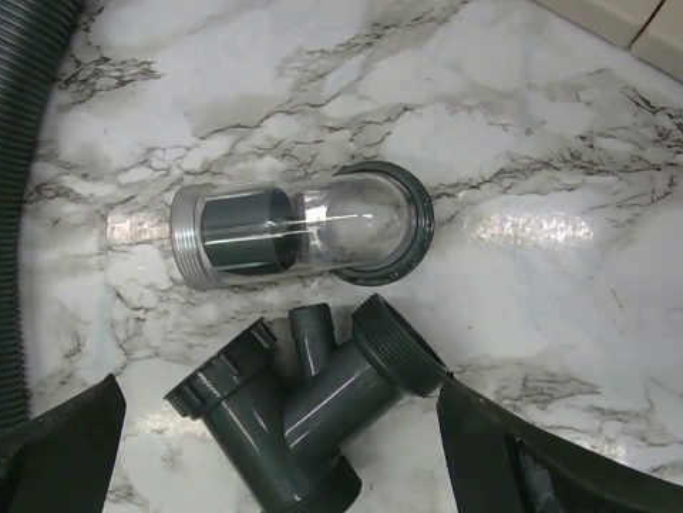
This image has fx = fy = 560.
> Is the black ribbed flexible hose less than 20 inches from the gripper's fingertips? Answer yes or no.
yes
